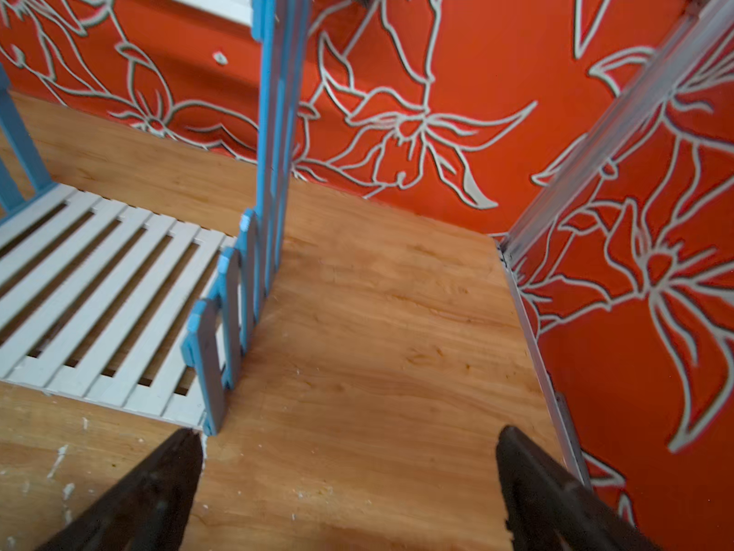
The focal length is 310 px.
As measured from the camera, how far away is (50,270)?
0.287m

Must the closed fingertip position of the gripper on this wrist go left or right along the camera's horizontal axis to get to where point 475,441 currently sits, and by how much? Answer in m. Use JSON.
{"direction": "right", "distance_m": 0.121}

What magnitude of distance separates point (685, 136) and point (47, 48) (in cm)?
90.4

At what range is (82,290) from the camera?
290 mm

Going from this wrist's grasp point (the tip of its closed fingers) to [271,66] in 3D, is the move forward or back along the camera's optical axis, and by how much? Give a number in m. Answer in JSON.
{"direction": "forward", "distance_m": 0.074}

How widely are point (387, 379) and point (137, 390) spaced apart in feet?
0.797

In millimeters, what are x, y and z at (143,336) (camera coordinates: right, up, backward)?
(-214, -55, -281)

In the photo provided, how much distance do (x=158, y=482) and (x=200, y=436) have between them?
227 mm

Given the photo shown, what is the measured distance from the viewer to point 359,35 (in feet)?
1.377

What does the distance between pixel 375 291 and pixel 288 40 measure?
0.967 feet

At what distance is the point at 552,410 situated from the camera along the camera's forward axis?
0.415 metres

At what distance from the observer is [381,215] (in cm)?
55.0

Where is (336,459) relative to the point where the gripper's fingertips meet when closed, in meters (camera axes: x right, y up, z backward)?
(-0.023, -0.110, -0.191)

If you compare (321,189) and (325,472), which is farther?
(321,189)

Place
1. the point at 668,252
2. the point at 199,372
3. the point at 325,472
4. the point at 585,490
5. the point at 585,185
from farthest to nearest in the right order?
the point at 585,185
the point at 668,252
the point at 325,472
the point at 199,372
the point at 585,490

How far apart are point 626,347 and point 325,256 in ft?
1.288

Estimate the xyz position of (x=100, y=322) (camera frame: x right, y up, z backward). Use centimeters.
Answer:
(-26.1, -4.3, -28.4)

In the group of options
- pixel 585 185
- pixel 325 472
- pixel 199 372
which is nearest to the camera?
pixel 199 372

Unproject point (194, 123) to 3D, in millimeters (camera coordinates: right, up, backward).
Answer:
(-304, 249, -515)

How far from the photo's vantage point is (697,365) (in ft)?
1.087

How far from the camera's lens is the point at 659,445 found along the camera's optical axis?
13.66 inches

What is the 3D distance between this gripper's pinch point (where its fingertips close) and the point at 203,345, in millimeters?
116

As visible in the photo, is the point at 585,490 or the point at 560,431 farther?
the point at 560,431

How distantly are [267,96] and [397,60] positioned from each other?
336 millimetres

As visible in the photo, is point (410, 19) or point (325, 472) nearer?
point (325, 472)

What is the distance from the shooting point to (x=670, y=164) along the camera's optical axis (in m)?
0.394

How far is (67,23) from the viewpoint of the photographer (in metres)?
0.423
